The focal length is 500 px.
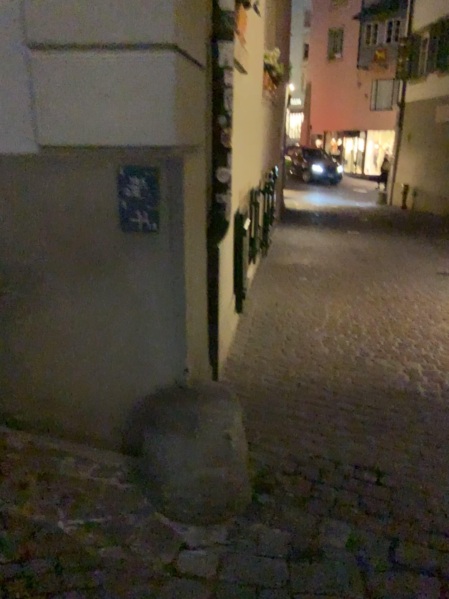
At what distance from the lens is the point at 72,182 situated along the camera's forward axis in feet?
5.88

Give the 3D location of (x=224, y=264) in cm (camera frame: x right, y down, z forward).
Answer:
(1, -21, 363)

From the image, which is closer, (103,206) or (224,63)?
(103,206)

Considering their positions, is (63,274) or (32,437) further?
(32,437)

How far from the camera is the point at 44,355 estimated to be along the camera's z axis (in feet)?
6.68

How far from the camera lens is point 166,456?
6.04 feet

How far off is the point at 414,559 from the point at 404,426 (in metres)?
0.97

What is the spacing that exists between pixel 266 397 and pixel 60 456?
1.26m

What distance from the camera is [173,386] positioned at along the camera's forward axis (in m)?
2.00

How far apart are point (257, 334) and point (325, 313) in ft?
2.96

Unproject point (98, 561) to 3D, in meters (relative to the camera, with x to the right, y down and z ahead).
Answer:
(-0.41, 0.88, 1.63)

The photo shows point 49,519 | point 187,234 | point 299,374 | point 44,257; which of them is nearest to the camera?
point 49,519

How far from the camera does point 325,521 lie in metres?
1.91

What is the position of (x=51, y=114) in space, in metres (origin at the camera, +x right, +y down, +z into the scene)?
(-0.61, -0.63, 1.77)

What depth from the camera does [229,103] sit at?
263 cm

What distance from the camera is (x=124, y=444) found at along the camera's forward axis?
2.08 m

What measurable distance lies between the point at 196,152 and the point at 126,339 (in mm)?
867

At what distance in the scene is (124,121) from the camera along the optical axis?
5.73ft

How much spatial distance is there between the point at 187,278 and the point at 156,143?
63 centimetres

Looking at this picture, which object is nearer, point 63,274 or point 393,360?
point 63,274

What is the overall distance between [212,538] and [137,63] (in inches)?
66.4

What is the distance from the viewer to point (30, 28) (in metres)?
1.69

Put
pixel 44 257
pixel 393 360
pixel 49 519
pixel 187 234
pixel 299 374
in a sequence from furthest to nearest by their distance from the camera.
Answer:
1. pixel 393 360
2. pixel 299 374
3. pixel 187 234
4. pixel 44 257
5. pixel 49 519
